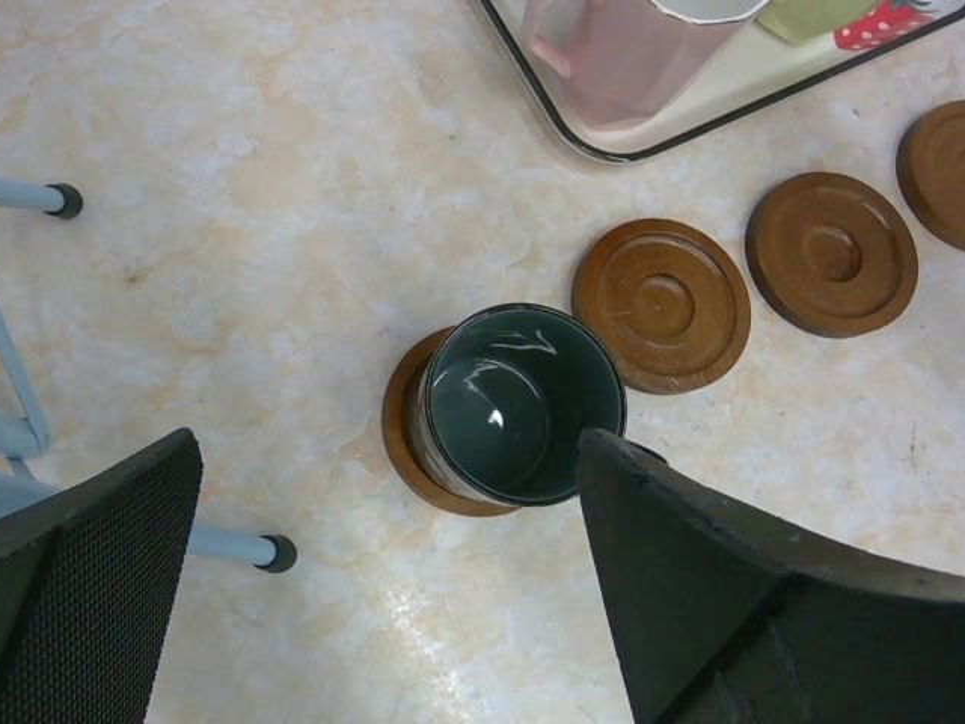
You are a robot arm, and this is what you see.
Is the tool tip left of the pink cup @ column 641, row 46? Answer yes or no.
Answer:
Yes
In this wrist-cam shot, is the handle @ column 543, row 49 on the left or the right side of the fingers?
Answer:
right
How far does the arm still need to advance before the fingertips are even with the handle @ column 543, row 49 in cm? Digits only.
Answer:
29.5
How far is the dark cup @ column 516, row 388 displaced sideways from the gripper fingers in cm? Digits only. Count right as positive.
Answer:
7.3
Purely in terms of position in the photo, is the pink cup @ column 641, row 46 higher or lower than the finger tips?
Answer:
Higher
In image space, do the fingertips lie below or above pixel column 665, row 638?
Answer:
Above
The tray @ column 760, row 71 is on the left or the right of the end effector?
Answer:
right
